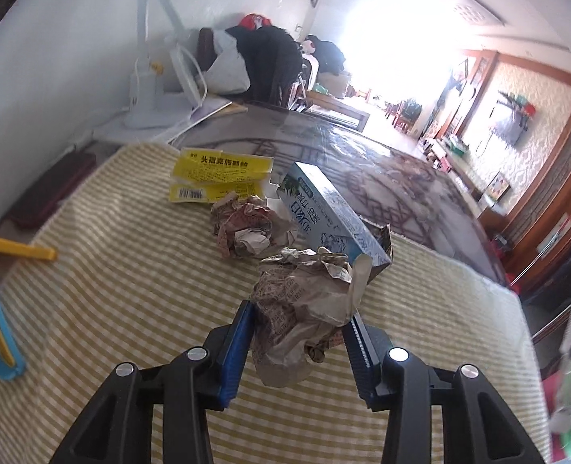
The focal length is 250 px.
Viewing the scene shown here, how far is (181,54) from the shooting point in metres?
0.361

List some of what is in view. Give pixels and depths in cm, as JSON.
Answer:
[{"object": "white desk lamp", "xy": [148, 95], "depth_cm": 36.6}, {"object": "crumpled paper wad", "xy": [301, 310], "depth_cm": 9.6}, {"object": "striped tablecloth", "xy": [135, 297], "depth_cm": 17.5}, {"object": "yellow flattened box", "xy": [220, 172], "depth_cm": 26.5}, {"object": "blue-white carton", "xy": [330, 216], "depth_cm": 23.2}]

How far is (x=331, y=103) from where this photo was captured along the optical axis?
6.056ft

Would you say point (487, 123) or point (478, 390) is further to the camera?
point (487, 123)

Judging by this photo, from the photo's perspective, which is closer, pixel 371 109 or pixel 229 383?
pixel 229 383

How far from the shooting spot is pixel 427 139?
138.99 inches

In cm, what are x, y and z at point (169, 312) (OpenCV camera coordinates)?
(-9.4, 6.3, 17.6)

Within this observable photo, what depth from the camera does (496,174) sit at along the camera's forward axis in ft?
7.132

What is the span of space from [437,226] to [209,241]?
38.2 centimetres

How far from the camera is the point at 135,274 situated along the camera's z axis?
0.622 feet

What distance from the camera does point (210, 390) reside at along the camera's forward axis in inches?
2.33

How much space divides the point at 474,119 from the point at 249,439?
4317 millimetres

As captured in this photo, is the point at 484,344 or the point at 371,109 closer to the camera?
the point at 484,344

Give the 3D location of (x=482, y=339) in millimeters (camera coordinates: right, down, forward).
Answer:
(256, 137, 225)

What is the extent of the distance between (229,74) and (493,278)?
2.536 ft

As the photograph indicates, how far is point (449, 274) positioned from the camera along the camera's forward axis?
0.986 feet

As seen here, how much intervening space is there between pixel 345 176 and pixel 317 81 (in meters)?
2.961

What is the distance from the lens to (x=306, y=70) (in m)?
1.610
